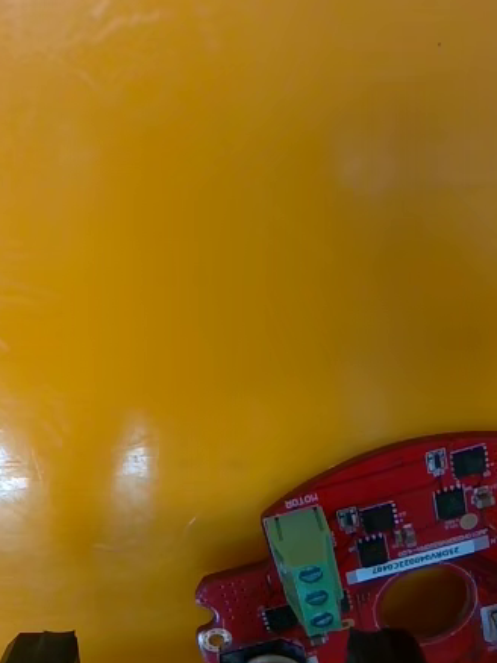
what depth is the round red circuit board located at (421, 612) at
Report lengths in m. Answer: 0.125 meters
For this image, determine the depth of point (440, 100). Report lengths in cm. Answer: 8.3 centimeters
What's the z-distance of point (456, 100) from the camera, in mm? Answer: 83 millimeters
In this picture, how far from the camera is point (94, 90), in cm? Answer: 7.6 centimeters
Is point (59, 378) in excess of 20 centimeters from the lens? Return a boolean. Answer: false
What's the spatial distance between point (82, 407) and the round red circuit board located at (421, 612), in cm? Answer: 8.5 centimeters
